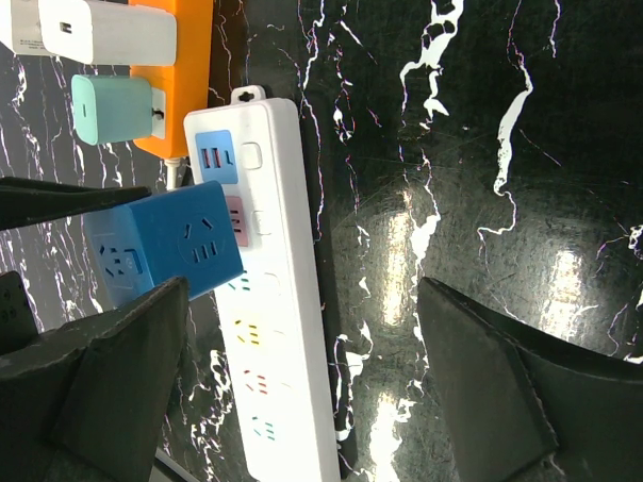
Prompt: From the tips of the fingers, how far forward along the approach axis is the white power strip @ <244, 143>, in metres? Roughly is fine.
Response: About 0.12 m, forward only.

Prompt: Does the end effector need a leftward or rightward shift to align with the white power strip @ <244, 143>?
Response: Left, that's it.

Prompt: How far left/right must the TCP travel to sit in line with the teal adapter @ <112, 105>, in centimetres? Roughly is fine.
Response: 12 cm to the left, roughly.

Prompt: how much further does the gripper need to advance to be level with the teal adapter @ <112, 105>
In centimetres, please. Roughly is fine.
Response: Roughly 15 cm ahead of the tips.

